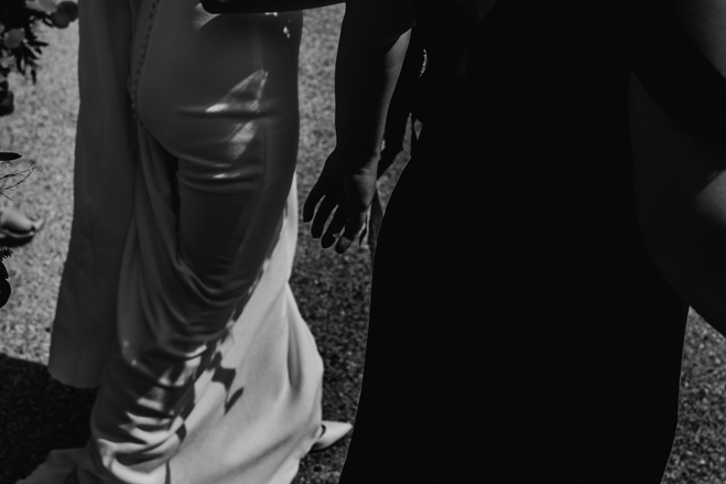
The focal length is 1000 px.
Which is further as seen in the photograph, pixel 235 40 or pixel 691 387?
pixel 691 387

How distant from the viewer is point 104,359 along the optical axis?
265 centimetres

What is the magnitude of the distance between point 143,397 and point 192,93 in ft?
2.60

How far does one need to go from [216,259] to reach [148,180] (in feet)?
0.89

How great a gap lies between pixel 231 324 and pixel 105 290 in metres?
0.35

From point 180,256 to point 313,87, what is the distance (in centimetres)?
266

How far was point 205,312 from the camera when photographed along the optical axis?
2435 millimetres

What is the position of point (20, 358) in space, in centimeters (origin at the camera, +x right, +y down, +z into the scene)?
(-114, 39, 326)

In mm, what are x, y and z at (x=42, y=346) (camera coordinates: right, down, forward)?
(-1089, 356, 3336)

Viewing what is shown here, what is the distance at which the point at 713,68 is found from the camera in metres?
1.10

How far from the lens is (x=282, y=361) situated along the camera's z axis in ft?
9.03

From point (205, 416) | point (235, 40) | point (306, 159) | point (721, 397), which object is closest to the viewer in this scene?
point (235, 40)

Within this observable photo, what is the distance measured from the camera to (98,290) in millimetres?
2566

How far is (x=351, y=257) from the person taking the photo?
380 centimetres

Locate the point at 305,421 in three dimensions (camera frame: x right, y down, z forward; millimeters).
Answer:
(-163, 507, 2825)

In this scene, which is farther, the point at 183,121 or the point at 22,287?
the point at 22,287

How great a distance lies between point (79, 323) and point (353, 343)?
1049mm

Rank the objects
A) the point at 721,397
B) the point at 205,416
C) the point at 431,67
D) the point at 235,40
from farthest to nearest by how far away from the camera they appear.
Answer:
the point at 721,397, the point at 205,416, the point at 235,40, the point at 431,67

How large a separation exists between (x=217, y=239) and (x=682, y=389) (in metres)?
1.72

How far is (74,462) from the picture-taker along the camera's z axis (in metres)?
2.74

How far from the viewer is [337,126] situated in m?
1.86

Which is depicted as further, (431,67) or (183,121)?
(183,121)

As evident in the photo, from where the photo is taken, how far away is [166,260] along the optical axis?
2432 mm
